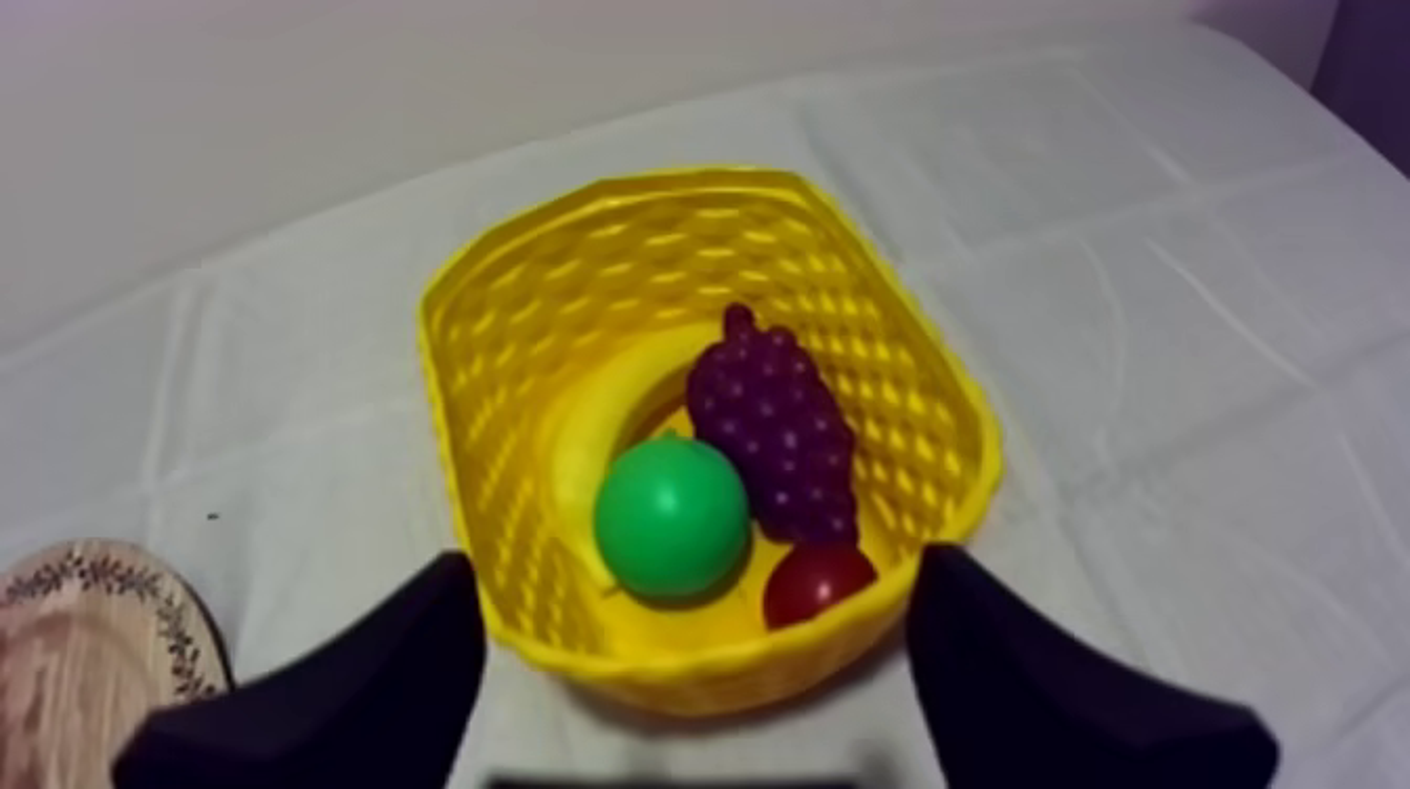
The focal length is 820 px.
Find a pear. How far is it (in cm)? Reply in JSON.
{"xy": [674, 515], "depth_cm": 31.1}
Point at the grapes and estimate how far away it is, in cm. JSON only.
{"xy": [775, 431], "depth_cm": 34.3}
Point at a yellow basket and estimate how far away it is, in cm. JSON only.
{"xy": [525, 313], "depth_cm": 36.6}
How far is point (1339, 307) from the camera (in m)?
0.422
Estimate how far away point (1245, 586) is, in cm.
32.1
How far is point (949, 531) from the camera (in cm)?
23.9
